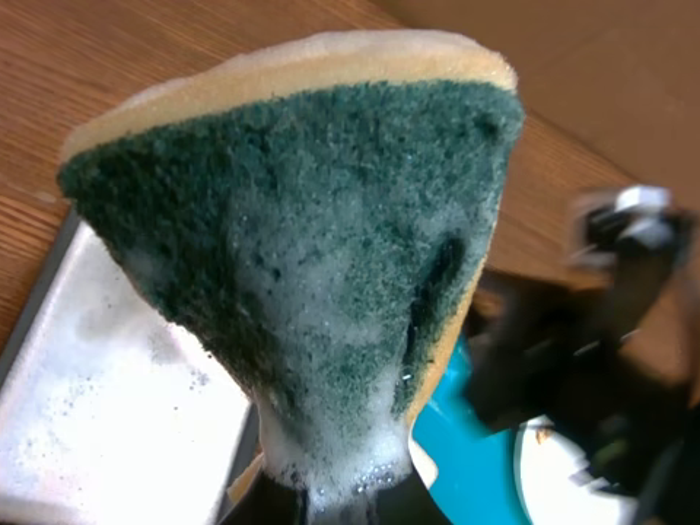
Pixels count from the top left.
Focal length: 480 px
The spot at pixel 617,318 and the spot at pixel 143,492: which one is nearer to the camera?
The spot at pixel 617,318
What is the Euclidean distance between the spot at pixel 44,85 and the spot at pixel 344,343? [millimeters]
431 mm
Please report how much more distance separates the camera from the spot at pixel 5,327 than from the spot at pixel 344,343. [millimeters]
269 mm
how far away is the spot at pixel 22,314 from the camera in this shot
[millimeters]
324 mm
